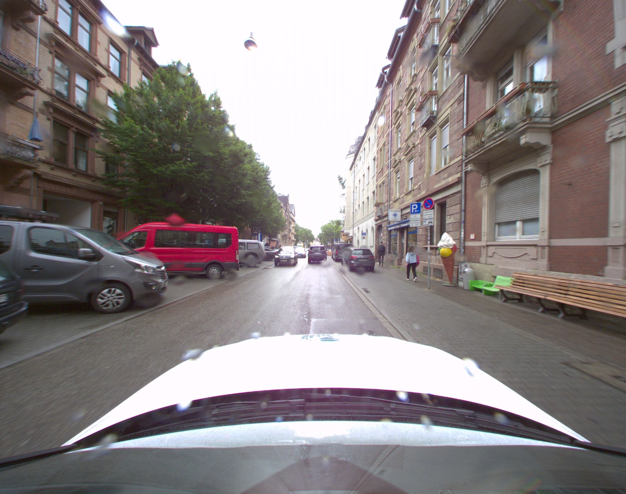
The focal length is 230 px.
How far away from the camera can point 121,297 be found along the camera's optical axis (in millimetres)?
5375

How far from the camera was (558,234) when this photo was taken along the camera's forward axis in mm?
5557

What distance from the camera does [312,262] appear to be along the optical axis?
2358cm

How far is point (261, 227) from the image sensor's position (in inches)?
1505

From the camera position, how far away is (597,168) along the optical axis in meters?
4.81

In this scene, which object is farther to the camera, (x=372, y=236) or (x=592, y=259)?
(x=372, y=236)

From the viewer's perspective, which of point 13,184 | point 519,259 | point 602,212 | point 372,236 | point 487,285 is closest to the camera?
point 602,212

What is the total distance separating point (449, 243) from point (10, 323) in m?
10.9

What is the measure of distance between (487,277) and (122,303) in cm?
1060

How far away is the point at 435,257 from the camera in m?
11.1

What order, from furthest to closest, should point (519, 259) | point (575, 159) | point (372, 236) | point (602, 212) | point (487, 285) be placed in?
point (372, 236) → point (487, 285) → point (519, 259) → point (575, 159) → point (602, 212)

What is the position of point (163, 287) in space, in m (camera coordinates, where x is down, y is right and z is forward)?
(1.04, -3.90, 5.94)

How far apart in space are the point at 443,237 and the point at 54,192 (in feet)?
64.0

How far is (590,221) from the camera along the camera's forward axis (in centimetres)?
492

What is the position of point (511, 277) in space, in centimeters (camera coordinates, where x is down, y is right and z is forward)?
(92, 558, 672)

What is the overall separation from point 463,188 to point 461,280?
3515 millimetres

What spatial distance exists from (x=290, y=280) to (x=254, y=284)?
170 centimetres

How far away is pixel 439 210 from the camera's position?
440 inches

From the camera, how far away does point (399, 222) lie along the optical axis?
1605 centimetres

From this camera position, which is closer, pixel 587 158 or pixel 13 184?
pixel 587 158

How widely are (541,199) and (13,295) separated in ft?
35.1

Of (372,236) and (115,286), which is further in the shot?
(372,236)

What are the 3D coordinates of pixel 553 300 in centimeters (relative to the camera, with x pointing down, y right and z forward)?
(115, 497, 492)
